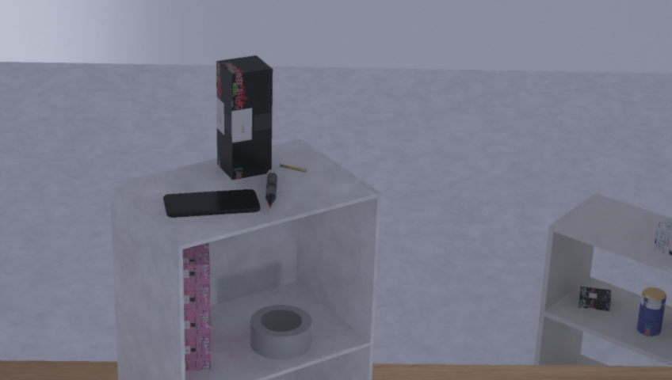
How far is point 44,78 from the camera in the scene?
689.4 cm

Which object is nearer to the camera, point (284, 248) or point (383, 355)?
point (284, 248)

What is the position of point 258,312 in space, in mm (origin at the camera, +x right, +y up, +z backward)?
(-141, -223, -2613)

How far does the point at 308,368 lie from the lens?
2.85m

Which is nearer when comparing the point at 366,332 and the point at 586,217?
the point at 366,332

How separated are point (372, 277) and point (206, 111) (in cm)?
412.0

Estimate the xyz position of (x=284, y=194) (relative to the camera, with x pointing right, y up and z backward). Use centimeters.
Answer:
(-8.8, -0.8, -247.5)

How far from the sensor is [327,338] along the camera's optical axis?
8.630 ft

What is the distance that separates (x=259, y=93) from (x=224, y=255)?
0.37m

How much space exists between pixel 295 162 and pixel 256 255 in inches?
9.35

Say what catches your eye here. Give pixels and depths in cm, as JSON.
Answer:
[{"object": "box", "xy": [244, 116], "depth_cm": 247.6}, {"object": "marker", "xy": [271, 187], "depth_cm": 245.8}]

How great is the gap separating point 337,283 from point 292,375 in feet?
1.05

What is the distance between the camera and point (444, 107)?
672.9 cm

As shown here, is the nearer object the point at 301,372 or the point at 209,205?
the point at 209,205

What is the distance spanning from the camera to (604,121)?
21.767 ft

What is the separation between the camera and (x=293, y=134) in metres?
6.40

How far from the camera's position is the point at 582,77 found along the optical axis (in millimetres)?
7130

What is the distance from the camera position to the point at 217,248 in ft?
8.78
